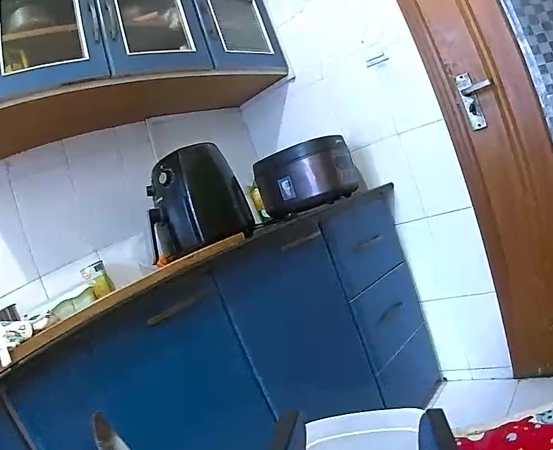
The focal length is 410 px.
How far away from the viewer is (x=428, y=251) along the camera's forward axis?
1.33m

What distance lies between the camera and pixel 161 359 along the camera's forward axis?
69.2cm

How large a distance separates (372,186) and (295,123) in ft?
1.32

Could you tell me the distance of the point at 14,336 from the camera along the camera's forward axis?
541 millimetres

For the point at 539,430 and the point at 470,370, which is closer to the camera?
the point at 539,430

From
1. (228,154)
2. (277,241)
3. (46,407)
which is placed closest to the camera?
(46,407)

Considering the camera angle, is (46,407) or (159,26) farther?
(159,26)

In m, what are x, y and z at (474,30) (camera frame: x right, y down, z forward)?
(0.542, -0.620, 1.029)

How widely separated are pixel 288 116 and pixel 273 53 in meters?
0.26

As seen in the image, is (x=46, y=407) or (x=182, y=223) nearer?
(x=46, y=407)

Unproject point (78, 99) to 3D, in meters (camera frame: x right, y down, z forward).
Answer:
(-0.537, -0.357, 0.969)

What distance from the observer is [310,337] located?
3.174ft

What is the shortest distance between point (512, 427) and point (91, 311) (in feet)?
2.00

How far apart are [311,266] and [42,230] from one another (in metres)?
0.79

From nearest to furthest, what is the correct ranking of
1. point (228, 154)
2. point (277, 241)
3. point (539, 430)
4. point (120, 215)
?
point (539, 430)
point (277, 241)
point (120, 215)
point (228, 154)

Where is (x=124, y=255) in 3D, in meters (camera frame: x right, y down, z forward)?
(-0.477, 0.074, 1.215)

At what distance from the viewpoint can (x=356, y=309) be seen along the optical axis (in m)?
1.12

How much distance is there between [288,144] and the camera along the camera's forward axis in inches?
63.40

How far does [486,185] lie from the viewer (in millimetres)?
1122

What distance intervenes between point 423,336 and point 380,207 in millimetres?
499

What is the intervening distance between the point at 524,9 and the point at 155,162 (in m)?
1.26

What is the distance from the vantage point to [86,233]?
3.782 feet

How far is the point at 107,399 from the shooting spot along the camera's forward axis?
0.60m
